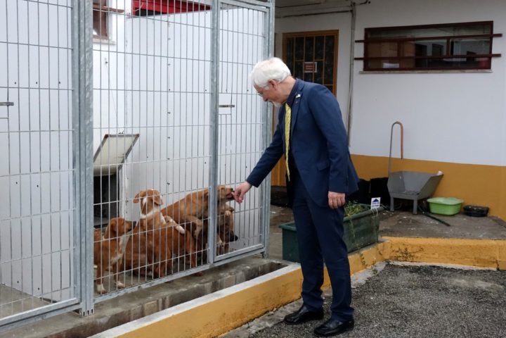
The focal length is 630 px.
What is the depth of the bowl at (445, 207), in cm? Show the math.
Edge pixels: (427, 201), (463, 202)
Actual size ≈ 38.5 cm
Apparent size = sqrt((463 - 427)^2 + (202 - 201)^2) = 36 px
Distance from the camera = focal length * actual size / apparent size = 630 * 38.5 / 36 = 673.8 cm
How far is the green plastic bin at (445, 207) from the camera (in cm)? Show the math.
Edge pixels: (426, 201), (463, 202)
Actual size ≈ 38.7 cm
Apparent size = sqrt((463 - 426)^2 + (202 - 201)^2) = 37 px
Distance from the camera = focal length * actual size / apparent size = 630 * 38.7 / 37 = 658.9 cm
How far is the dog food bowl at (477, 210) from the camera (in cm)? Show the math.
Edge pixels: (462, 209), (488, 212)
Actual size ≈ 27.2 cm
Apparent size = sqrt((488 - 462)^2 + (212 - 209)^2) = 26 px
Distance from the camera = focal length * actual size / apparent size = 630 * 27.2 / 26 = 659.1 cm
